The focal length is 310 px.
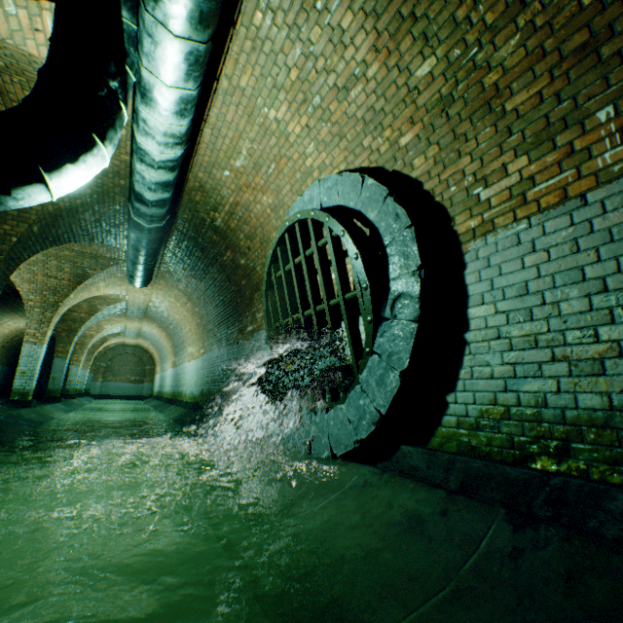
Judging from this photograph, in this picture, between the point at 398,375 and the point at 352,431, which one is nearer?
the point at 398,375

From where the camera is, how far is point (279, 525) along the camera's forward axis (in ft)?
7.75

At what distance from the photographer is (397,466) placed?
8.95 feet

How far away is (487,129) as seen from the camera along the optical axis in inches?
97.4

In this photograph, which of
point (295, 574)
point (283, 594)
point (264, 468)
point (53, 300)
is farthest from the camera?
point (53, 300)

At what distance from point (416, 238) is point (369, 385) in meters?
1.40

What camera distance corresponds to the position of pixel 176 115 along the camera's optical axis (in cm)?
330

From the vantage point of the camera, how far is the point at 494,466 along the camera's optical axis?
2.04 meters

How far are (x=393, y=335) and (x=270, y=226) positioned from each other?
359 cm

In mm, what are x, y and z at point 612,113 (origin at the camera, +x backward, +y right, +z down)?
(-1839, 1779, -1169)

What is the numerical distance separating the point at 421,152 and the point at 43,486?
546 cm

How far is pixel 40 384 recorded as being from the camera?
24.5 meters

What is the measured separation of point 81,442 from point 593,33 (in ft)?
29.9

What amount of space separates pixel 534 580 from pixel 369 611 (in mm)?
782

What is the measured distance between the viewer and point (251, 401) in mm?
6305

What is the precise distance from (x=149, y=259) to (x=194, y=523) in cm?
585

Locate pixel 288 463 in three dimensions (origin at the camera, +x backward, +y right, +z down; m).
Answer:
(-3.66, -0.27, 1.79)

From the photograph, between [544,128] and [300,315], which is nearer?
[544,128]

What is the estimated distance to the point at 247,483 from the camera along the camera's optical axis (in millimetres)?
3357

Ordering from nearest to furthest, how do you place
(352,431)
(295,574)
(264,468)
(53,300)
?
1. (295,574)
2. (352,431)
3. (264,468)
4. (53,300)

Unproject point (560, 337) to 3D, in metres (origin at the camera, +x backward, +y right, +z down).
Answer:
(-1.93, 1.54, 0.16)

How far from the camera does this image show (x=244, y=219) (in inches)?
235
